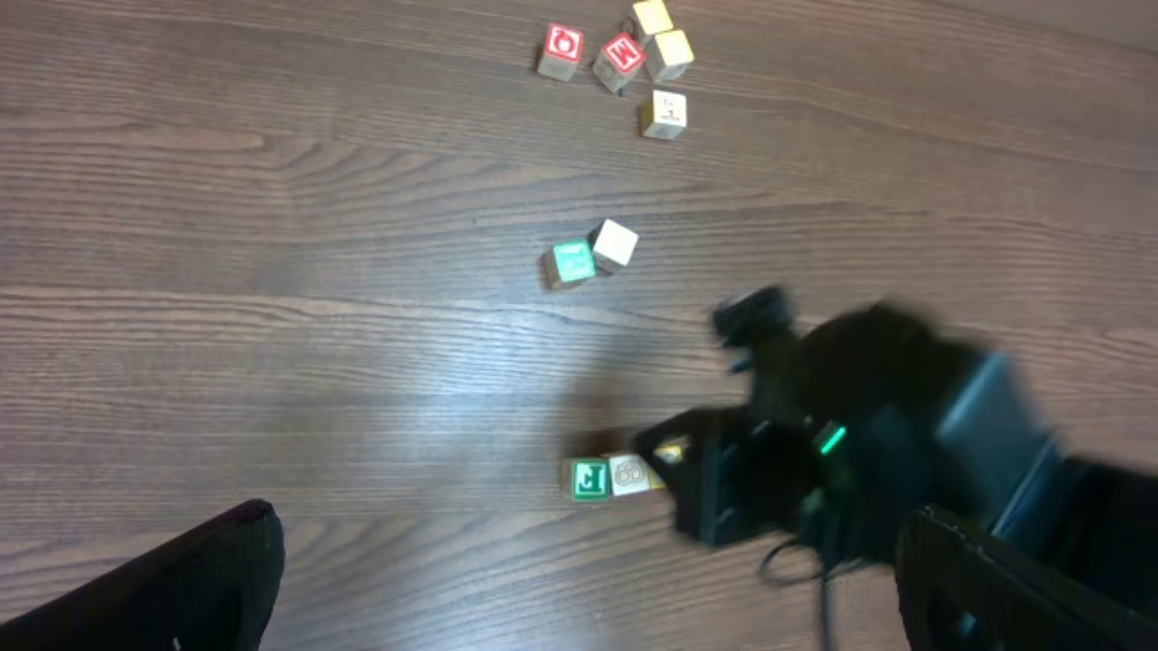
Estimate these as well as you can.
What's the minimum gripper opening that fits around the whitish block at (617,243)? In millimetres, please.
37 millimetres
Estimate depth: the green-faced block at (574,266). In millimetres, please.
462 millimetres
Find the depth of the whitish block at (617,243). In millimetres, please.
476 millimetres
